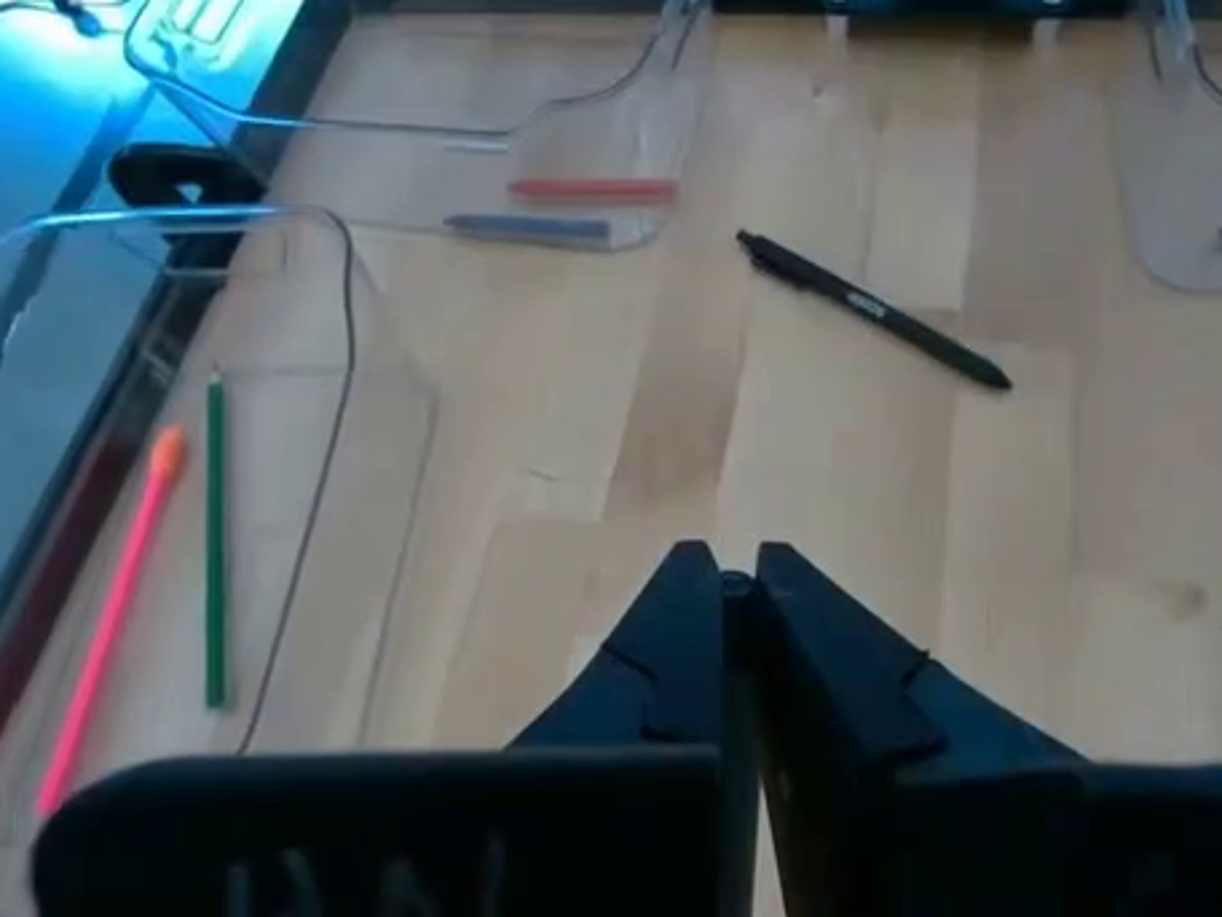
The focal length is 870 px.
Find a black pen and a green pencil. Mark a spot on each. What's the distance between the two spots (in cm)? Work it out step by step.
Black pen: at (794, 269), depth ≈ 40.6 cm
Green pencil: at (215, 384), depth ≈ 43.4 cm
Gap in the image plane ≈ 29.1 cm
Depth gap = 43.4 − 40.6 = 2.8 cm
Total distance = √(gap in the image plane² + depth gap²) = √(29.1² + 2.8²) = 29.2 cm
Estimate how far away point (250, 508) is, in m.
0.40
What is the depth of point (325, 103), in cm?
51.6
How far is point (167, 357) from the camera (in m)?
0.44
